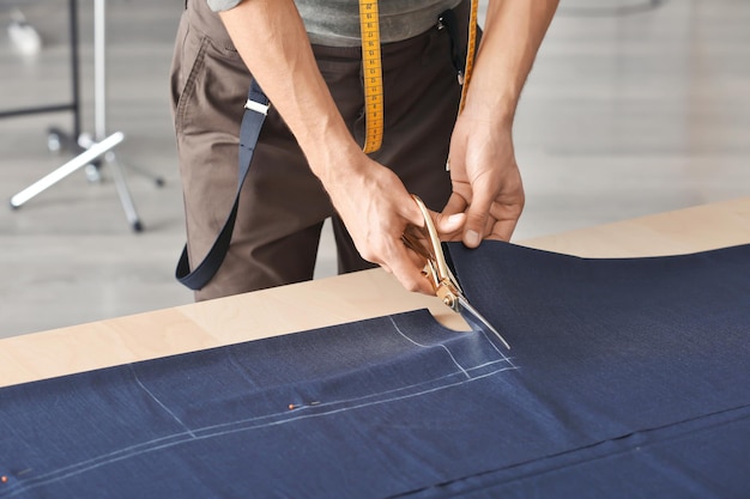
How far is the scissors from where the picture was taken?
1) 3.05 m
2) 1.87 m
2) 1.87 m
